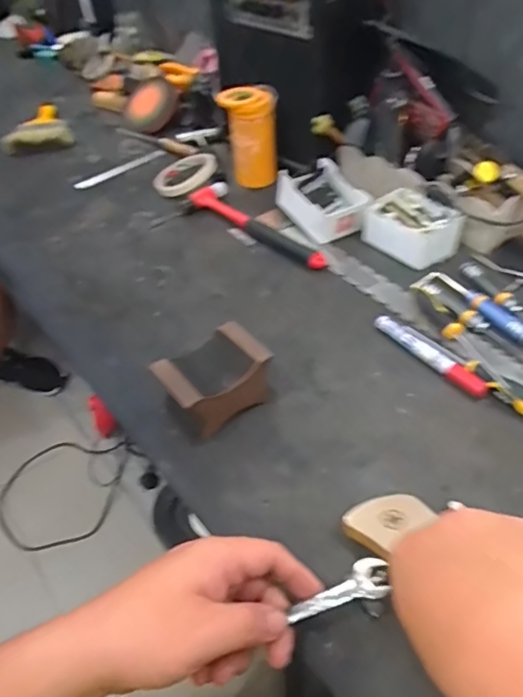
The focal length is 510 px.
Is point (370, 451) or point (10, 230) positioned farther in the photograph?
point (10, 230)

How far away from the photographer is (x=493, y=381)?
0.487 m

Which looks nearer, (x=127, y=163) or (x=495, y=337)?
(x=495, y=337)

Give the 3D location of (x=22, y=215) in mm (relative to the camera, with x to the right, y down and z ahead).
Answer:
(-380, -212, 820)

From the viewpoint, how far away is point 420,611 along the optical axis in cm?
24.5

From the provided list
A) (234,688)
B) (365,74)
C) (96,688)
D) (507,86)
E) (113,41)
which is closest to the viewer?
(96,688)

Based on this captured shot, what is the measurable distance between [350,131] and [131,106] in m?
0.471

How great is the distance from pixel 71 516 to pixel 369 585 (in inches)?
44.03

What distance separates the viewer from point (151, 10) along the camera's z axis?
3.311 feet

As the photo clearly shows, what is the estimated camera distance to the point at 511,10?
56.4cm

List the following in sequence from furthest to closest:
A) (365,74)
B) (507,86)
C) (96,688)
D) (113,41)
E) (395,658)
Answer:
(113,41) → (365,74) → (507,86) → (395,658) → (96,688)

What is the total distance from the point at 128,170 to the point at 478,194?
22.75 inches

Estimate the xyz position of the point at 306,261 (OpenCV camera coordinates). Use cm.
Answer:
(5.7, -11.1, 65.3)

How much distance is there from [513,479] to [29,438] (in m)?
1.344

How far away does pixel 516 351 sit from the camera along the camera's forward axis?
523 mm

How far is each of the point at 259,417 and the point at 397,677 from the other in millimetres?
232

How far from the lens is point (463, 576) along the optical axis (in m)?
0.236

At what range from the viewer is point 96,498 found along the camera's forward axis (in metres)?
1.284

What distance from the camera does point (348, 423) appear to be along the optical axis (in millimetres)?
477

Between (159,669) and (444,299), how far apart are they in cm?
44.4

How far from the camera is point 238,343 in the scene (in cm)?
47.7

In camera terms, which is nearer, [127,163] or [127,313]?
[127,313]

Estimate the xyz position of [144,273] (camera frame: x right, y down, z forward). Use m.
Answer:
(-0.152, -0.097, 0.671)
